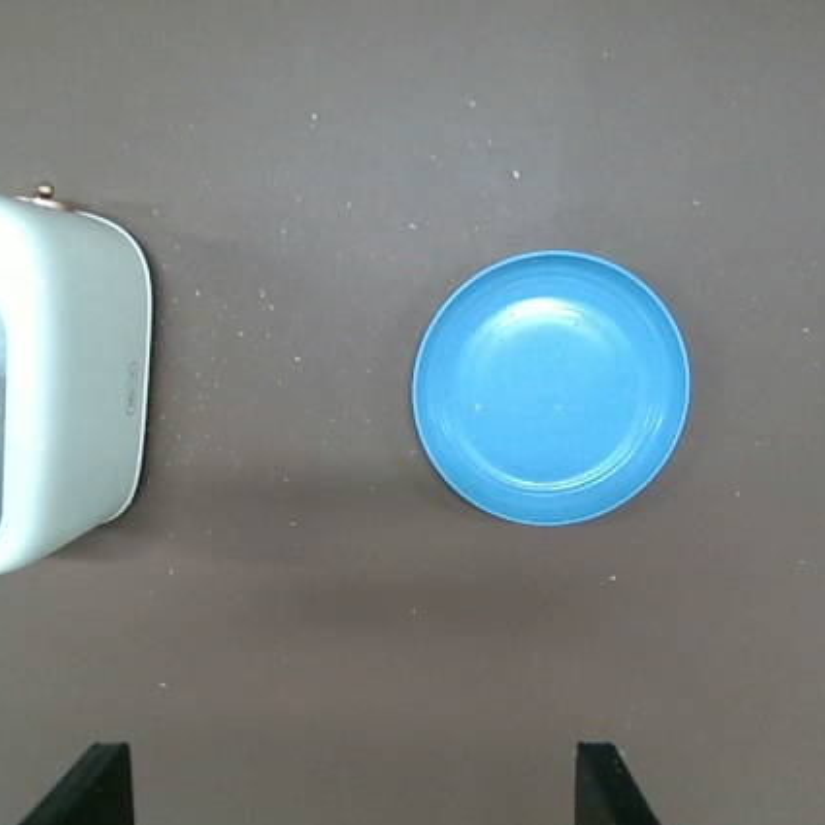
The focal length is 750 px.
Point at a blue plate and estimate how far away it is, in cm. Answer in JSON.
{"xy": [550, 389], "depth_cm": 55.8}
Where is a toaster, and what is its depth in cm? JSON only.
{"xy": [24, 292], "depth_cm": 40.7}
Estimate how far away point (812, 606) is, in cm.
59.4
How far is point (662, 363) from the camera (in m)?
0.542
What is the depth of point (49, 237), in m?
0.422
